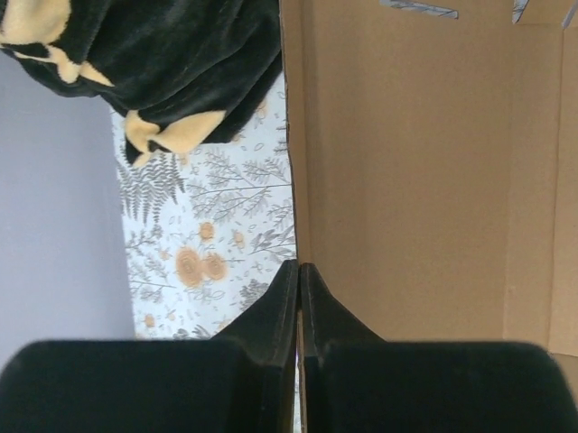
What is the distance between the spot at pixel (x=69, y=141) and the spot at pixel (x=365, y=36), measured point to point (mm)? 425
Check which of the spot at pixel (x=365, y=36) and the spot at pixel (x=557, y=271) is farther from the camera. spot at pixel (x=557, y=271)
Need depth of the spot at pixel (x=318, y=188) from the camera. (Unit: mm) 168
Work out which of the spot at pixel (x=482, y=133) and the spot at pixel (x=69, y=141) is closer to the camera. spot at pixel (x=482, y=133)
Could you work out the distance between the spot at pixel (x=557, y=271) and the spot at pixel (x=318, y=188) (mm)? 140
